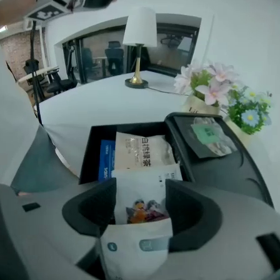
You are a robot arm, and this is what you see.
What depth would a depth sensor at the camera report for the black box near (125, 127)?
15.5 cm
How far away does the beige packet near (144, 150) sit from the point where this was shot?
14.5 cm
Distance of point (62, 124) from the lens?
21.7 cm
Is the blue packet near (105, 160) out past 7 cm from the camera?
yes
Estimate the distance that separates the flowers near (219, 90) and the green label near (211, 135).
12.0 cm
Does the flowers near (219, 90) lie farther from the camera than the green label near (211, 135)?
yes
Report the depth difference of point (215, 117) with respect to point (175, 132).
2.5 cm
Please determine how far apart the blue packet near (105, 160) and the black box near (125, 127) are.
6.2 cm
